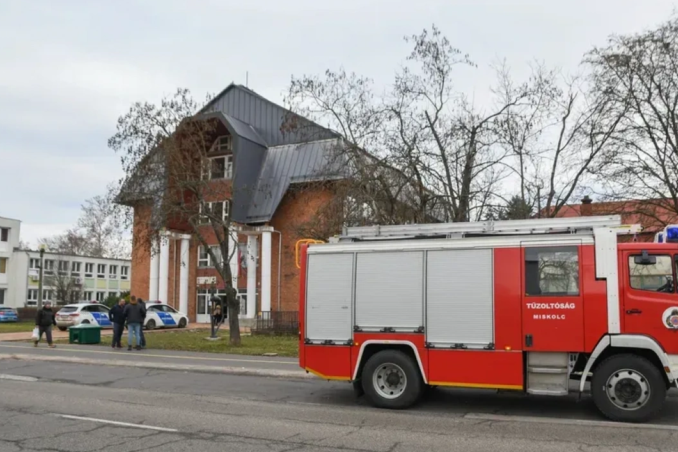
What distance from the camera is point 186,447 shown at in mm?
7031

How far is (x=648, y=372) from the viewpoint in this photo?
831 cm

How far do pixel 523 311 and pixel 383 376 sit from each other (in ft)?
8.02

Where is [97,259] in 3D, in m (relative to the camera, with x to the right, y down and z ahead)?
(-29.46, 4.04, 75.55)

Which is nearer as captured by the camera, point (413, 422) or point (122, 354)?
point (413, 422)

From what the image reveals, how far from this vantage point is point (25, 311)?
1905 inches

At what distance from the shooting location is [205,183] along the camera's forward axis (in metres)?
23.1

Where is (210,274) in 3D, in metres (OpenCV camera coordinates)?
(-8.90, 3.36, 42.79)

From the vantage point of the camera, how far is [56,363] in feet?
55.2

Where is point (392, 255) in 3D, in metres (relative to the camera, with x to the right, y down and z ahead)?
(0.85, 0.47, 9.82)

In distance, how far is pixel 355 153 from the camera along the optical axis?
2242 centimetres

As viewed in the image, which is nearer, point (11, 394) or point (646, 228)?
point (11, 394)

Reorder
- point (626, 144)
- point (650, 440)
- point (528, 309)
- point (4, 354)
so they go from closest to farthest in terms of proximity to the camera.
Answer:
point (650, 440) → point (528, 309) → point (4, 354) → point (626, 144)

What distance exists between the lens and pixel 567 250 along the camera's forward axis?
880 centimetres

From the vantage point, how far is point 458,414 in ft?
30.1

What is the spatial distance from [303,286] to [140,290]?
127 ft

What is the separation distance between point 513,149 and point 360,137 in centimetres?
558

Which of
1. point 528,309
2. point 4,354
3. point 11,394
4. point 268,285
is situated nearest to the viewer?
point 528,309

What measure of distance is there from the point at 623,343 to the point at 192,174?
18.0 metres

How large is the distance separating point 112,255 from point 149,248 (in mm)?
55285

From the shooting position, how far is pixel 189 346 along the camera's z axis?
2221cm

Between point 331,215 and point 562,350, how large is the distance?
14.3 m

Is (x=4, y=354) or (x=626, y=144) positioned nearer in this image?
(x=4, y=354)
